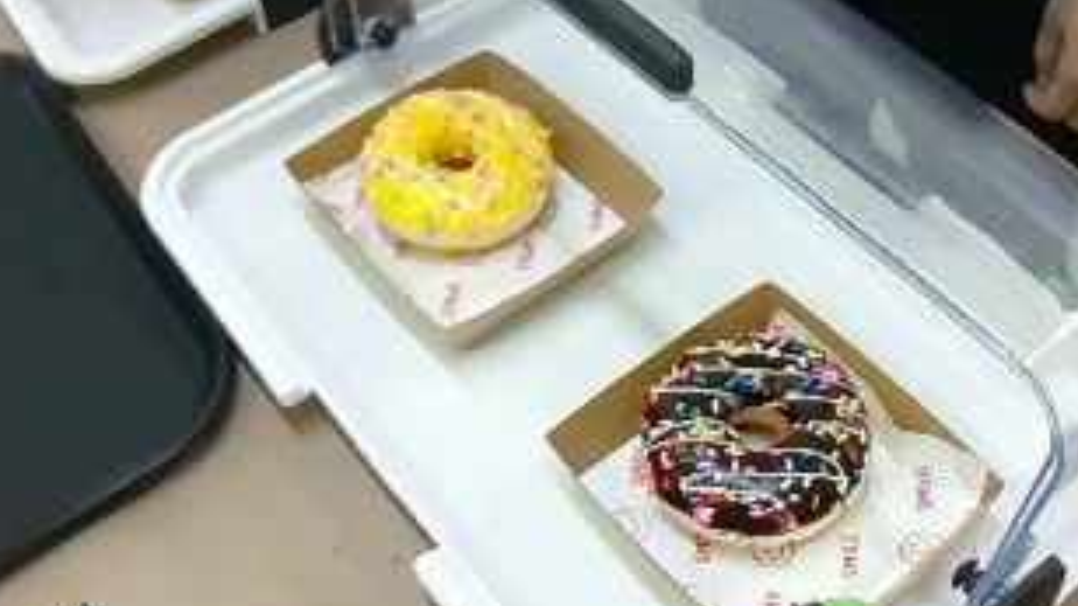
If this image were projected onto a see-through screen, is the crumb-topped donut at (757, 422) on the right or left for viewers behind the screen?
1. right
2. left
=> 2.
Someone directly behind the camera, looking where it looks, wants to face the crumb-topped donut. Should they turn right or left?
1. left
2. right
=> 2.
